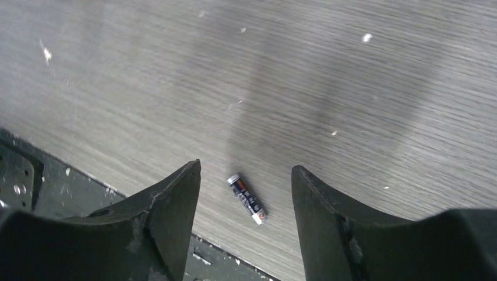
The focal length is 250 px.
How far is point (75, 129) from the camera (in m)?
0.245
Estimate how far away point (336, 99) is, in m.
0.166
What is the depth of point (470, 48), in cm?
14.0
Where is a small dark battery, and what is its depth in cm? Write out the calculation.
Pixel: (235, 182)
Opposite edges: (231, 176), (262, 223)
Apparent size = √((262 − 231)² + (223 − 176)²) = 56 px
Real size ≈ 4.3 cm
Depth = focal length × real size ÷ apparent size = 250 × 4.3 ÷ 56 = 19.2 cm
